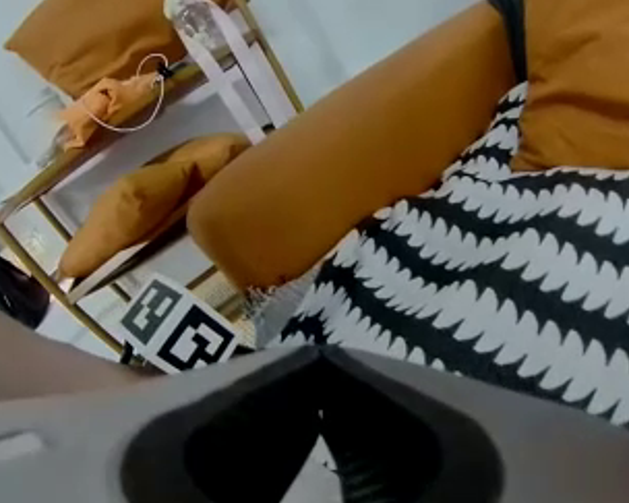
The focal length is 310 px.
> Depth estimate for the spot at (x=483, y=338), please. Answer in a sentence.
The camera is 0.21 m from the spot at (x=483, y=338).
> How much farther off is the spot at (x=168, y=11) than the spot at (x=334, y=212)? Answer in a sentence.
It's 0.16 m deeper.
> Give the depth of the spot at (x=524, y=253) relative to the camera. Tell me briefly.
Close to 0.22 m.
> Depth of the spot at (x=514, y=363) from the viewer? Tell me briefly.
Looks like 0.19 m.
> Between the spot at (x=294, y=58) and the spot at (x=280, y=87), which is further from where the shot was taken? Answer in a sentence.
It's the spot at (x=294, y=58).
